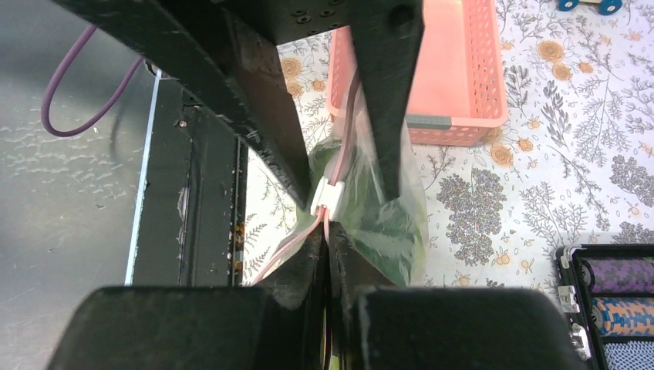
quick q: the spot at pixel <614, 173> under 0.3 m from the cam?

No

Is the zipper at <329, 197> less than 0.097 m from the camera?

No

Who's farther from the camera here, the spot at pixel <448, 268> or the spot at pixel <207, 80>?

I'd go with the spot at pixel <448, 268>.

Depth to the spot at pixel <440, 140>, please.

0.441 m or so.

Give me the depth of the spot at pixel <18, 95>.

I'd say 0.499 m.

